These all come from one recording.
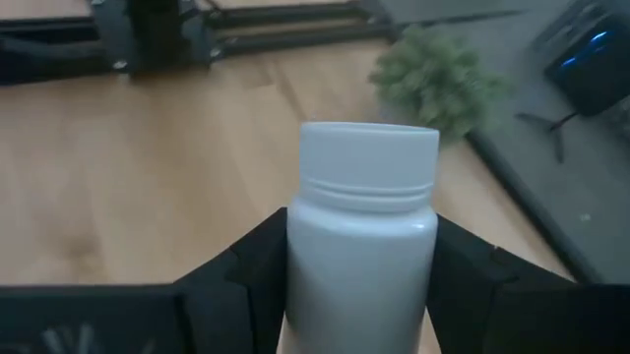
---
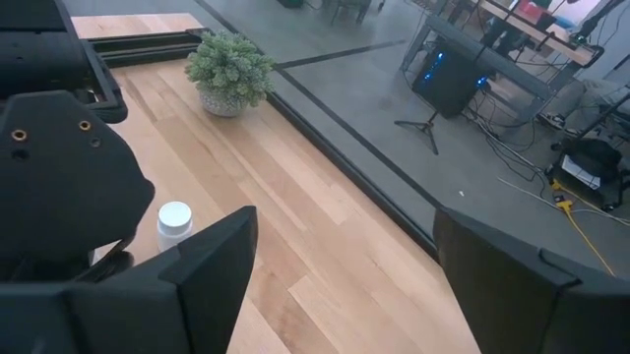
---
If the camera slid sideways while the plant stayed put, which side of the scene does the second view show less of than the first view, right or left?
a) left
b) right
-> a
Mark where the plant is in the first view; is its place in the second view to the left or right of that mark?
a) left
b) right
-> a
